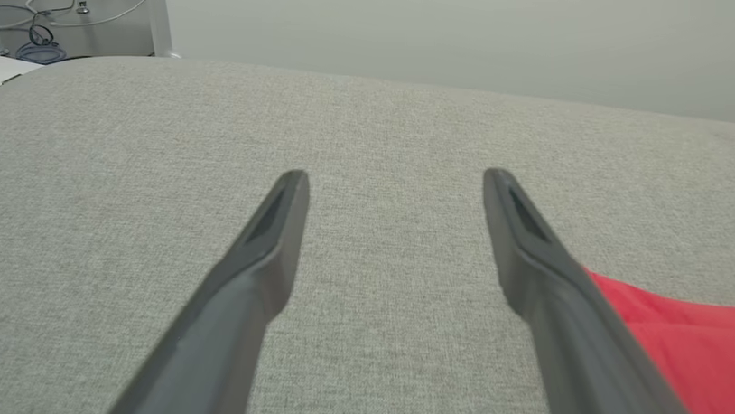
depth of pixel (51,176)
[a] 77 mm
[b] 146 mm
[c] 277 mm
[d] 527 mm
c
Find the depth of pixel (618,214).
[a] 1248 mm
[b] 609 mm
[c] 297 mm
c
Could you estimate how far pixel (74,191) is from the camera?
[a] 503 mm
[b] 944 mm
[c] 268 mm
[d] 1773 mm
c
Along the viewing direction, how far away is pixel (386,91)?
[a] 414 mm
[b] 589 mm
a
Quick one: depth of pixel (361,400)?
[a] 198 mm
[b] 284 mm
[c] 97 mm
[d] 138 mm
a
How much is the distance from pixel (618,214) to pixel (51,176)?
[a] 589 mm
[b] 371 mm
b
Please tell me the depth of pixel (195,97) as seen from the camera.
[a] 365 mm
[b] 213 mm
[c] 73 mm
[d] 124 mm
a
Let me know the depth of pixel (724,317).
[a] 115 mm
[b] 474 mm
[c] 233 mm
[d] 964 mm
c
